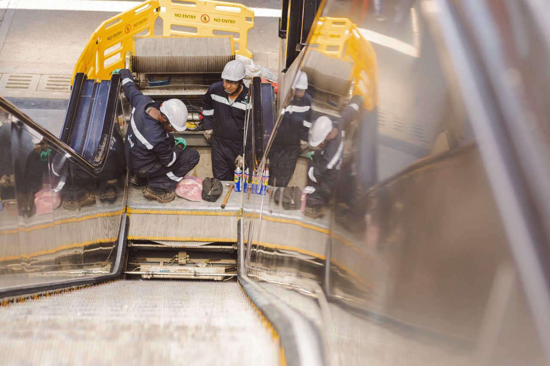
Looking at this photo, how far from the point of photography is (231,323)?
1.50m

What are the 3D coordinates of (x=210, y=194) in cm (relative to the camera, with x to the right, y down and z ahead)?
(-67, 12, 420)

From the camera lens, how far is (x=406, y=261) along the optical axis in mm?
841

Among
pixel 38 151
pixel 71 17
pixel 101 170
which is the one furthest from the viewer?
pixel 71 17

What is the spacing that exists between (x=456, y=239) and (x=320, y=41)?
1.59m

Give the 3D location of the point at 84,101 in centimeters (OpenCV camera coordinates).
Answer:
(-183, -78, 389)

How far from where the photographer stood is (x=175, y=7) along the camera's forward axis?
6.48 meters

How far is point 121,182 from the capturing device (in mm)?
4008

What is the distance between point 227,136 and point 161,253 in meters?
1.66

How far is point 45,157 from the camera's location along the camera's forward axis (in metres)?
2.43

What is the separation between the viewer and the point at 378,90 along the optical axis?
114cm

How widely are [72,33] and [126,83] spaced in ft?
15.5

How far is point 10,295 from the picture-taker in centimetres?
168

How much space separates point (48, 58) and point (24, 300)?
6889mm

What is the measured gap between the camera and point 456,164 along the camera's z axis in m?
0.68

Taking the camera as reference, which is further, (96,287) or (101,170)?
(101,170)

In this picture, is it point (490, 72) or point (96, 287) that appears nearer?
point (490, 72)

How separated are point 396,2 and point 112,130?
10.2 ft

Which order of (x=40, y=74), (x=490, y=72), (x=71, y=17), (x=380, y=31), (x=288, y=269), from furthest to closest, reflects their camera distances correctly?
1. (x=71, y=17)
2. (x=40, y=74)
3. (x=288, y=269)
4. (x=380, y=31)
5. (x=490, y=72)

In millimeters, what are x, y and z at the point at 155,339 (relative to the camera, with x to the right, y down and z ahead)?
(-372, 486, 1265)

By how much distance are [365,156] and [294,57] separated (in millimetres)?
4100

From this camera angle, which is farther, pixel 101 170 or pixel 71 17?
pixel 71 17

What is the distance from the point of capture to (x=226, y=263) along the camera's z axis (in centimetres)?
418
